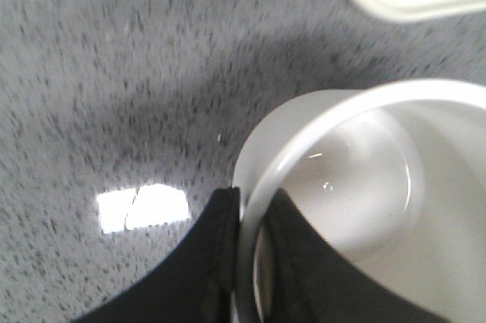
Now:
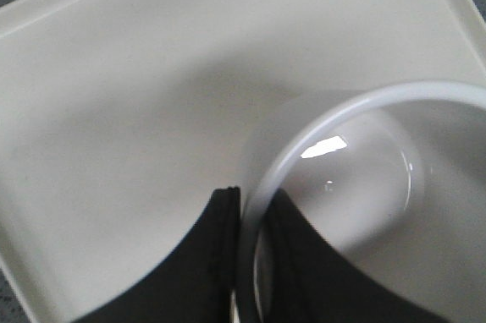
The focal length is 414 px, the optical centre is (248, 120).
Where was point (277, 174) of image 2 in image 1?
moved
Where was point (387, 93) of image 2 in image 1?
moved
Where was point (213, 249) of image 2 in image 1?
on the gripper
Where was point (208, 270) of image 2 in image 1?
on the gripper
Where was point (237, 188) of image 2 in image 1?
on the gripper
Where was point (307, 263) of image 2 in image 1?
on the gripper
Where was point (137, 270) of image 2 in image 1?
out of view
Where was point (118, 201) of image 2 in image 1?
out of view
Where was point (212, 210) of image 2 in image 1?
on the gripper
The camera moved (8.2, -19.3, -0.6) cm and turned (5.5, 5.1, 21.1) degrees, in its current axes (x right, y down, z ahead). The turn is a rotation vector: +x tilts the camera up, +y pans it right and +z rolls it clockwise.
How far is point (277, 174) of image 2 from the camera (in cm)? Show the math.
In image 1: it moved, so can't triangulate
Depth by eye ≈ 10.0 cm
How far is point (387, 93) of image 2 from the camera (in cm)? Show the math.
In image 1: it moved, so can't triangulate
Depth by eye ≈ 9.8 cm
